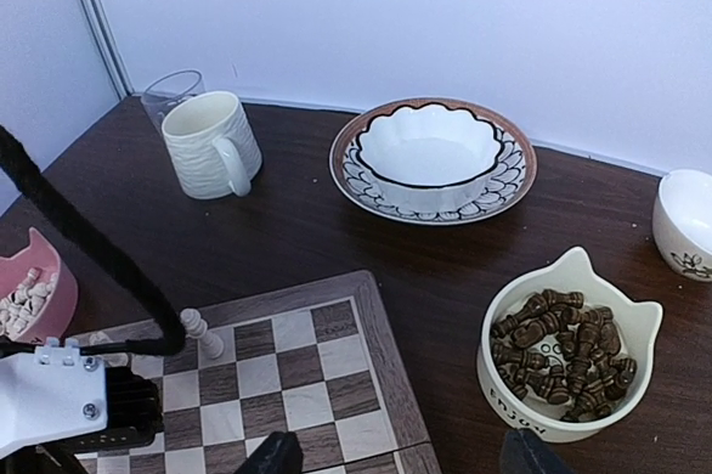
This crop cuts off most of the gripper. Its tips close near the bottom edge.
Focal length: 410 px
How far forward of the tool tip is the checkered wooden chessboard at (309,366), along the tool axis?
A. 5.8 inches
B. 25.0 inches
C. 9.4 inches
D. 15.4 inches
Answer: A
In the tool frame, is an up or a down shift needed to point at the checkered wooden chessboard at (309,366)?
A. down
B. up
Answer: A
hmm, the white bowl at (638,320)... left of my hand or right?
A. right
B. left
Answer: A
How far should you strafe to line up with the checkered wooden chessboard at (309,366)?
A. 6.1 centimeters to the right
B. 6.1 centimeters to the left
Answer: B
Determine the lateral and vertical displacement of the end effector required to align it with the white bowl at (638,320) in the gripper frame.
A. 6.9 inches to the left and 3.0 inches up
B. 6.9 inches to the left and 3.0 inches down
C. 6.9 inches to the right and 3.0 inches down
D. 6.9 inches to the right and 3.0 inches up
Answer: C
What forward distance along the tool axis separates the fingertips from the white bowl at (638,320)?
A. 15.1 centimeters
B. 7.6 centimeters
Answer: A
